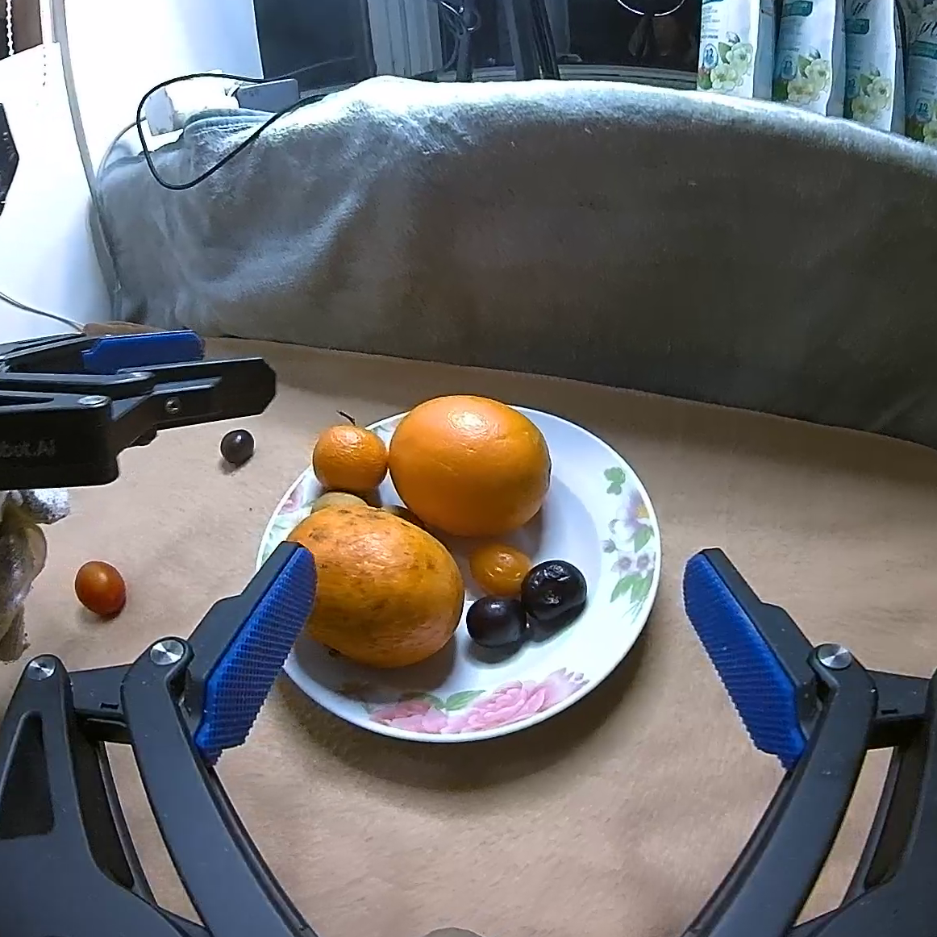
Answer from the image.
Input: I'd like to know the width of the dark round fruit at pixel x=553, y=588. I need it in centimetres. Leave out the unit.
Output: 2.6
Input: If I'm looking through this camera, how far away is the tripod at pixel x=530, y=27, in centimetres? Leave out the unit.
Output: 27.0
